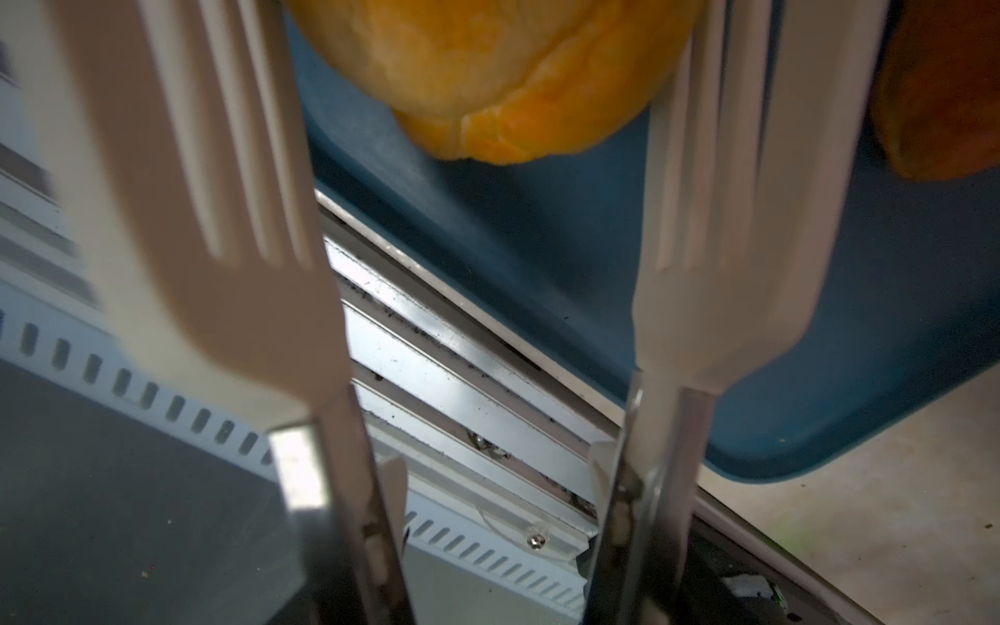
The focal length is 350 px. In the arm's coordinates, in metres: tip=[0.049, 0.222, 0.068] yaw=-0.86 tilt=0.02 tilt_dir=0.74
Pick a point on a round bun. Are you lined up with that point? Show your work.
Round bun: at (488, 82)
Spot straight below the gripper: (502, 362)
Error right in the picture: about -0.003 m
Error up in the picture: about 0.092 m
Picture right, in the arm's axes = (cos(yaw), sin(yaw)) = (cos(-0.86), sin(-0.86)) = (0.652, -0.758)
Picture up, in the arm's axes = (-sin(yaw), cos(yaw)) = (0.758, 0.652)
Move = error right * picture right + error up * picture up = -0.003 * (0.652, -0.758) + 0.092 * (0.758, 0.652) = (0.068, 0.062) m
New position = tip + move = (0.049, 0.222) + (0.068, 0.062) = (0.117, 0.284) m
Distance to move = sqrt(0.068^2 + 0.062^2) = 0.092 m
Lined up (within 0.02 m)? 0.092 >= 0.02, so no
